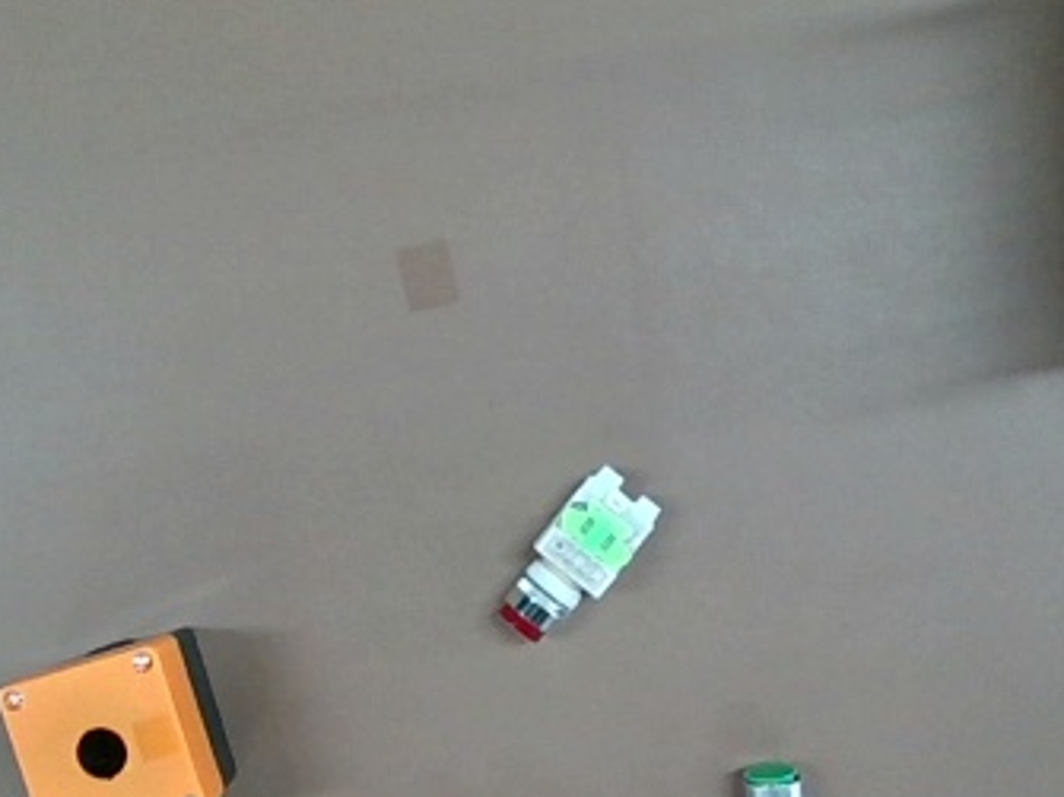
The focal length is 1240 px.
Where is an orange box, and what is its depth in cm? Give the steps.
Position in the image: (119, 731)
Edge pixels: (24, 775), (217, 711)
Apparent span = √((217 − 24)² + (775 − 711)²) = 203 px
Actual span ≈ 8.5 cm
Depth = focal length × actual span / apparent span = 1240 × 8.5 / 203 = 51.9 cm
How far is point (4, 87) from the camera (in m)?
0.553
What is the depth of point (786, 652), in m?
0.576
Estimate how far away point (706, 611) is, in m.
0.574
